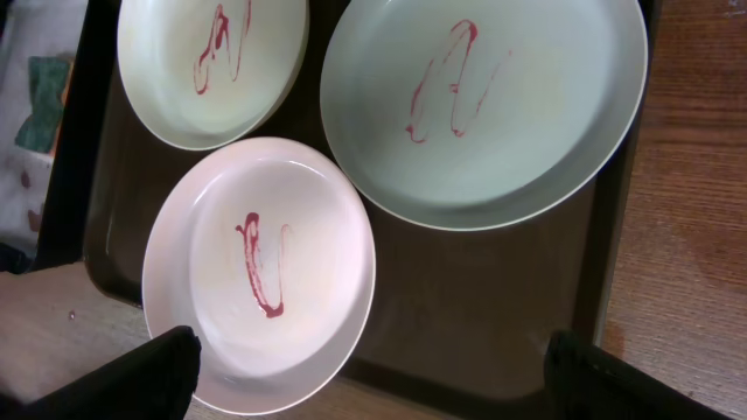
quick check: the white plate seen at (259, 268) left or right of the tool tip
left
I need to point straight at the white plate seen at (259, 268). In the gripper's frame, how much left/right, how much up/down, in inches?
left by 3.2, down by 3.3
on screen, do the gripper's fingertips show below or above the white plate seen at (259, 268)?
below
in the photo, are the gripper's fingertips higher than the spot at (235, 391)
yes
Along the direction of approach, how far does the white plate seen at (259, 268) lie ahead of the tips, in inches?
6.3
